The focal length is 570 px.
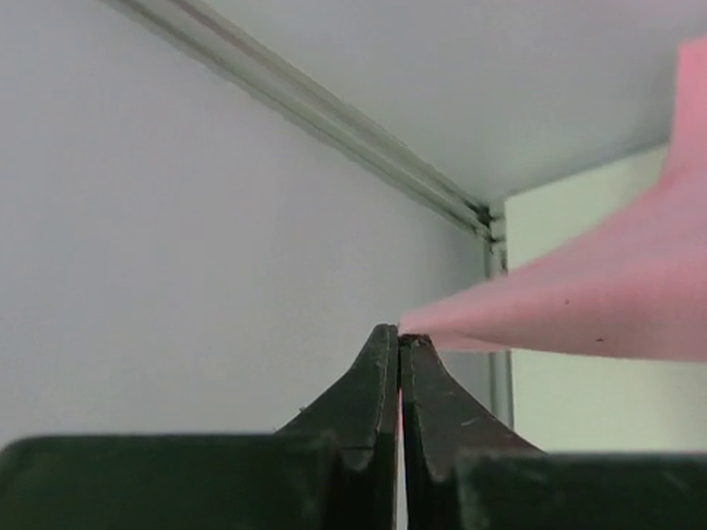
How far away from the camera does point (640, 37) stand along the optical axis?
0.45 meters

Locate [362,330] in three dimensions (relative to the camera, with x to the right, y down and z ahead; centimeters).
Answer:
(0.9, 6.1, 53.6)

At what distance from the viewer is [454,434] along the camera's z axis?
7.8 cm

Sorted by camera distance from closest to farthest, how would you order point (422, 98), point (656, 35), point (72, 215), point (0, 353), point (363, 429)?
point (363, 429)
point (0, 353)
point (72, 215)
point (656, 35)
point (422, 98)

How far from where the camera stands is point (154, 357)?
38.6 cm

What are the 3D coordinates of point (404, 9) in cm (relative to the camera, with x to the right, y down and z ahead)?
(4.0, -20.0, 44.5)

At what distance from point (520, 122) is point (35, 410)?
46.8 centimetres

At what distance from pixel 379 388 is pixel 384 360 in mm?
16

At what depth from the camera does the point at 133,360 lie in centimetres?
37.5

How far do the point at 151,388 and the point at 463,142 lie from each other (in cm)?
38.9

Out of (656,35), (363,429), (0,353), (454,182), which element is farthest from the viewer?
(454,182)

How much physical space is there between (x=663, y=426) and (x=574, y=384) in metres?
0.09

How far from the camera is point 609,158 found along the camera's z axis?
58.7 cm

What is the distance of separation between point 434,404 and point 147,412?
325 millimetres

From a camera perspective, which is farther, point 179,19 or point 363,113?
point 363,113

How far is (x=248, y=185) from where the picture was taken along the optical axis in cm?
47.5

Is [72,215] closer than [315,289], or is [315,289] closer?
[72,215]

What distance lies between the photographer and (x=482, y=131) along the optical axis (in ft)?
1.89

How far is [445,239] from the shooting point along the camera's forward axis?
67.4 centimetres

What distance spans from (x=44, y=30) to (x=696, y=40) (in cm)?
48.2

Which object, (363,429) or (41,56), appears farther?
(41,56)

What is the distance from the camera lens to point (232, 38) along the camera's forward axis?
0.47 meters

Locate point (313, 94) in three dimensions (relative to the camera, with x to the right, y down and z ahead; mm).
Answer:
(-35, -156, 527)
